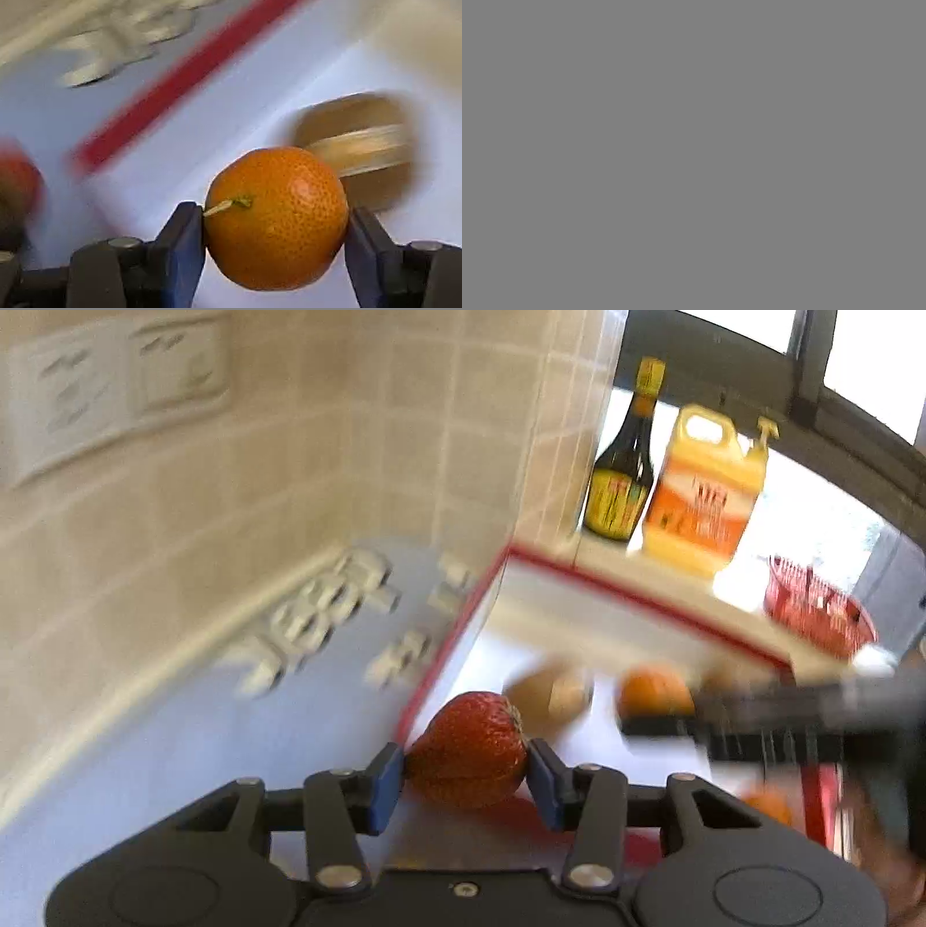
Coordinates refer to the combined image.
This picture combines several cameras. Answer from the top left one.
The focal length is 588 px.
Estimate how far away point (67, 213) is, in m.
0.328
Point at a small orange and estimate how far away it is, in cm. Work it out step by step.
Pixel: (275, 216)
Edge pixels: (269, 148), (284, 290)
Size in the image = sqrt((284 - 269)^2 + (290 - 148)^2) = 143 px
Actual size ≈ 3.2 cm
Distance = focal length * actual size / size in the image = 588 * 3.2 / 143 = 13.2 cm
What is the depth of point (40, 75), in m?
0.411
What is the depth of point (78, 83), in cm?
39.7
